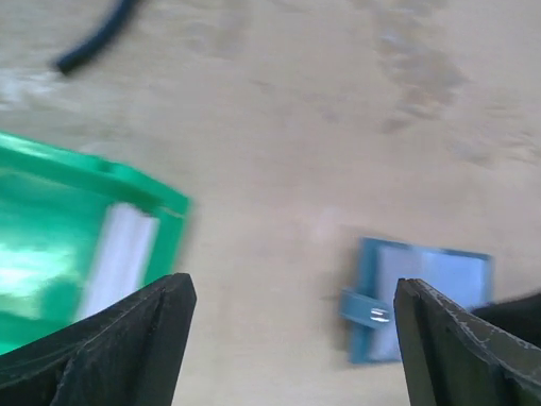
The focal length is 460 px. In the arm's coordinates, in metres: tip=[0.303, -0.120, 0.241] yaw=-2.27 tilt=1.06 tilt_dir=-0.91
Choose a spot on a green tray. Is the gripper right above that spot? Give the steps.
Green tray: at (4, 219)
Going straight down, the gripper lands at: (202, 290)
Gap right in the image ≈ -0.138 m
Gap up in the image ≈ 0.047 m
Image right, in the arm's axes = (cos(yaw), sin(yaw)) = (cos(-2.27), sin(-2.27)) = (-0.644, -0.765)
Image up, in the arm's axes = (-sin(yaw), cos(yaw)) = (0.765, -0.644)
Move = gap right * image right + gap up * image up = -0.138 * (-0.644, -0.765) + 0.047 * (0.765, -0.644) = (0.125, 0.075) m
Target = tip + move = (0.303, -0.120) + (0.125, 0.075) = (0.428, -0.045) m
Distance to move = sqrt(0.125^2 + 0.075^2) = 0.146 m
Lined up (within 0.02 m)? 0.146 >= 0.02, so no
